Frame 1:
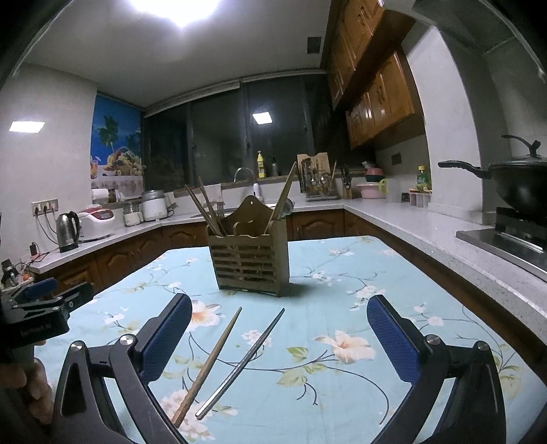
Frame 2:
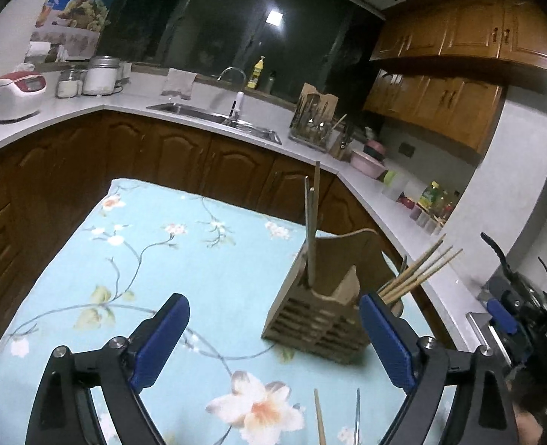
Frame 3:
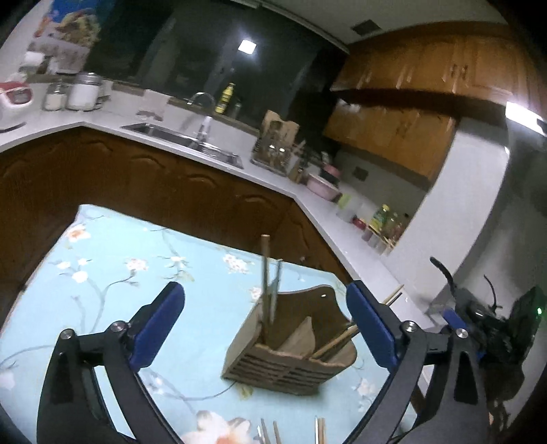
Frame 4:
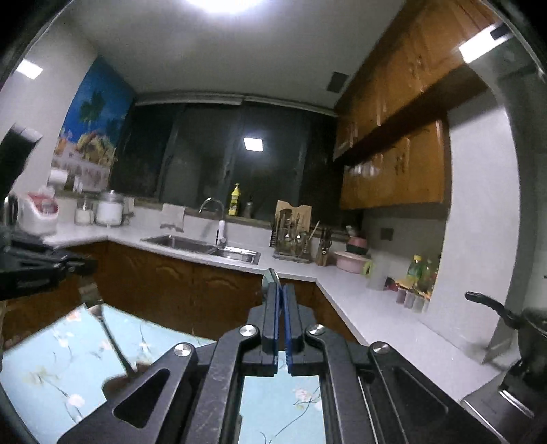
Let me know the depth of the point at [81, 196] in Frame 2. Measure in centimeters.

101.3

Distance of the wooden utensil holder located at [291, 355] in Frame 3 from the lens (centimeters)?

20.9

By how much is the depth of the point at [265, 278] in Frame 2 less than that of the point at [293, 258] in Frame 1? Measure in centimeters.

16.5

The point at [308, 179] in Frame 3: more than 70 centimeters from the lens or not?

yes

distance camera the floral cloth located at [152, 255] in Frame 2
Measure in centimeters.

34.1

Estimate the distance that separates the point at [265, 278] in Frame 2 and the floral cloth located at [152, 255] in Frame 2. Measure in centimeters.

19.9

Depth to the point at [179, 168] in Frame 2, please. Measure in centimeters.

118.8

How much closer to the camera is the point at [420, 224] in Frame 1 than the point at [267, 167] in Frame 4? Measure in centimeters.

129.4

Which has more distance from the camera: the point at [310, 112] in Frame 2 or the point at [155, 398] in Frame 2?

point at [310, 112] in Frame 2

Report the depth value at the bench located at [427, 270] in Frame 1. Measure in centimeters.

39.3

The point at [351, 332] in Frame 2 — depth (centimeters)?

26.3

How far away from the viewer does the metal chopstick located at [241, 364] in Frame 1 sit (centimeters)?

21.2

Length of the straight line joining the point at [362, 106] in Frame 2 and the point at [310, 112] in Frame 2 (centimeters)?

62.7

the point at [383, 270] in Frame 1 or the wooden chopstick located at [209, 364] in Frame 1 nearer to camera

wooden chopstick located at [209, 364] in Frame 1

